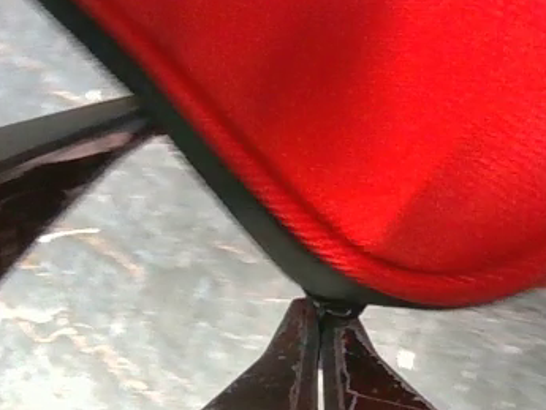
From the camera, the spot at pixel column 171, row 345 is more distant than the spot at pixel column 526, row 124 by 5.8 in.
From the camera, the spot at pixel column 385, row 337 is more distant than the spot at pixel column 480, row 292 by 3.9 in.
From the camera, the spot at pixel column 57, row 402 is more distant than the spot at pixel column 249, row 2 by 5.9 in.
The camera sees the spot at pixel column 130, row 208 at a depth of 10.8 in.
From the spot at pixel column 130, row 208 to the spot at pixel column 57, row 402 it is 3.4 in.
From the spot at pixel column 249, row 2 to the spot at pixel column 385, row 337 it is 4.6 in.
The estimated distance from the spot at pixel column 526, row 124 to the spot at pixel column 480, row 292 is 1.1 in.
